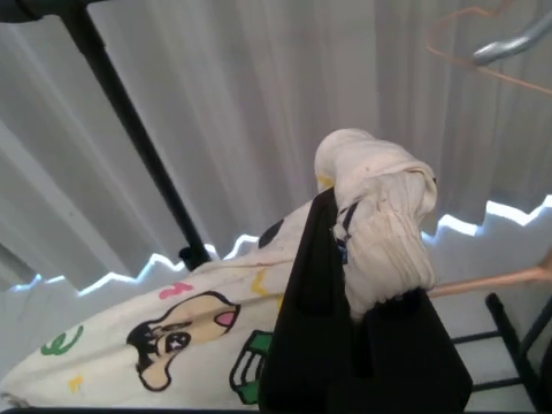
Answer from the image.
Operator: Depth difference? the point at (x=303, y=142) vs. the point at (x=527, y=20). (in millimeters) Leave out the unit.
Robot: 301
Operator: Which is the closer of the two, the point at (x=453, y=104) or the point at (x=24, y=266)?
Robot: point at (x=453, y=104)
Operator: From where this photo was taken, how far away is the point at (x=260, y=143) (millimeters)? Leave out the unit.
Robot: 1192
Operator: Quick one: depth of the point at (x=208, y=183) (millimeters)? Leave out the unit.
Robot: 1317
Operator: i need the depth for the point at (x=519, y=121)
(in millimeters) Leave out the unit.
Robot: 1147
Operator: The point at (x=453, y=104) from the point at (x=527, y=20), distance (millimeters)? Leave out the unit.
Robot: 279
